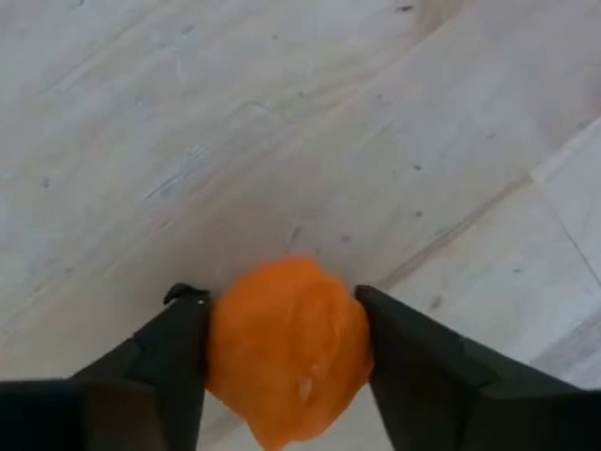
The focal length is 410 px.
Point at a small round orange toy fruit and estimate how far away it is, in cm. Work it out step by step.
Location: (288, 346)
Opposite edges: (231, 289), (345, 409)
Apparent span = √((345 − 231)² + (409 − 289)²) = 166 px
Actual span ≈ 3.5 cm
Distance from the camera = focal length × actual span ÷ apparent span = 410 × 3.5 ÷ 166 = 8.6 cm
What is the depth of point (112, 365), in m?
0.065
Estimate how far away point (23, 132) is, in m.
0.101
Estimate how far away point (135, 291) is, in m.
0.107
